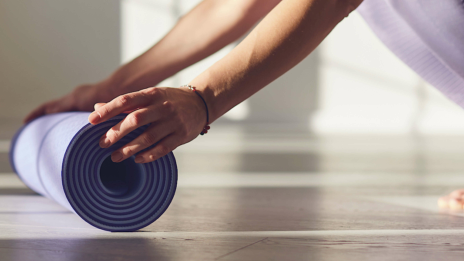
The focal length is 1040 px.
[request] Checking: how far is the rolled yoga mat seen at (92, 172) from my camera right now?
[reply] 121.3 centimeters
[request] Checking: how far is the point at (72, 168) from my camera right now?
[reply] 120.9 centimeters
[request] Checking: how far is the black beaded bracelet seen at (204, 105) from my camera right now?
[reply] 117.7 centimeters
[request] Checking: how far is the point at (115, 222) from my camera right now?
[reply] 122.3 centimeters
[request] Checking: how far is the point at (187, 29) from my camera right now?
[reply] 151.7 centimeters
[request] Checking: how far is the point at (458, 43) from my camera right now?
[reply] 144.4 centimeters
